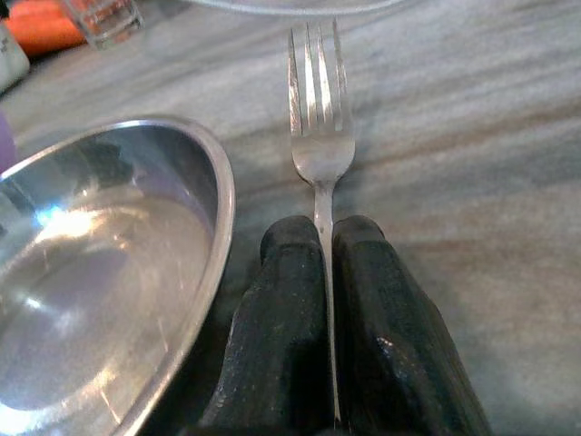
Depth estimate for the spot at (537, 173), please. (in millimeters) 103mm
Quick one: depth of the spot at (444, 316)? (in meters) 0.084m
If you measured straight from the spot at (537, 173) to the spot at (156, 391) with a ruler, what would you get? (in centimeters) 11.0cm
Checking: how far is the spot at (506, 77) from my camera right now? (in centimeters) 13.2cm
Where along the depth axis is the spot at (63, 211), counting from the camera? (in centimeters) 16.0cm
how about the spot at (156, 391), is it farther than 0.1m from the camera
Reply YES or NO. NO
